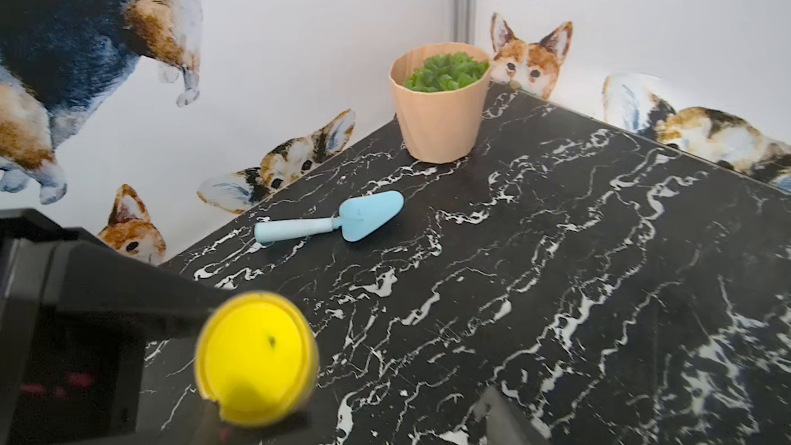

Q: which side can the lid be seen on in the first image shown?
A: Left
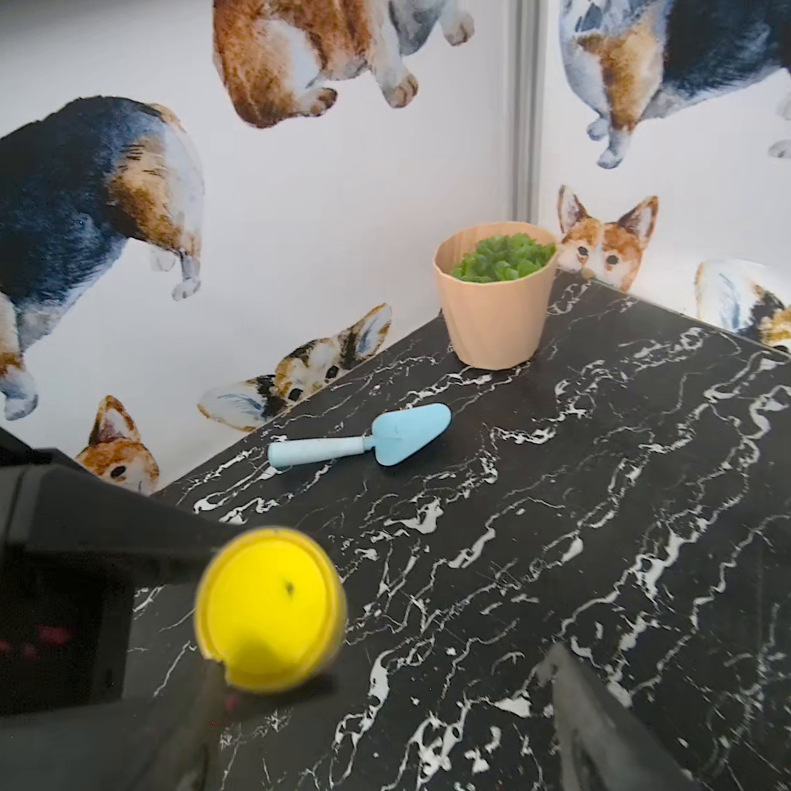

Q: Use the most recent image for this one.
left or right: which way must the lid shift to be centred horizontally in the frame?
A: Right
